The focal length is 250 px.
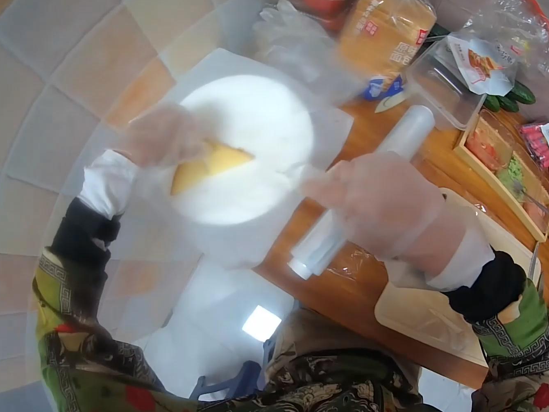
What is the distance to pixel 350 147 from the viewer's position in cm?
38.6

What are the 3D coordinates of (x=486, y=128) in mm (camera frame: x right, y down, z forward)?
(393, -156, 333)

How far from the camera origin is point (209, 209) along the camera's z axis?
0.363m

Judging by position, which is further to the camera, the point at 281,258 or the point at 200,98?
the point at 200,98

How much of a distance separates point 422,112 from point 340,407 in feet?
1.369

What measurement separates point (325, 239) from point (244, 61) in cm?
34.2

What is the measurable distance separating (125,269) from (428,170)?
2.453 ft

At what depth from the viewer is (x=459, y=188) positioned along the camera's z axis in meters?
0.336

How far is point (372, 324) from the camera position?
322mm

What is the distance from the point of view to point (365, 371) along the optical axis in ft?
1.010

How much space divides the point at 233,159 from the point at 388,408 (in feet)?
1.292

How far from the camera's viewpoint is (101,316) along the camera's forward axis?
0.547 m

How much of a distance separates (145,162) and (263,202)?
169 mm

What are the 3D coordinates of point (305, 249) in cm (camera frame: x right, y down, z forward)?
(4.0, 5.5, 31.8)

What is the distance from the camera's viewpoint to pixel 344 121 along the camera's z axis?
14.44 inches

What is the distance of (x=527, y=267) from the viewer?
0.940 ft

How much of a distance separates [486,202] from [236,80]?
1.594 ft

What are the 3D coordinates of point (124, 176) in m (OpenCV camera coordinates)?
(-0.147, -0.030, 0.215)

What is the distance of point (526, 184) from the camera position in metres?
0.300
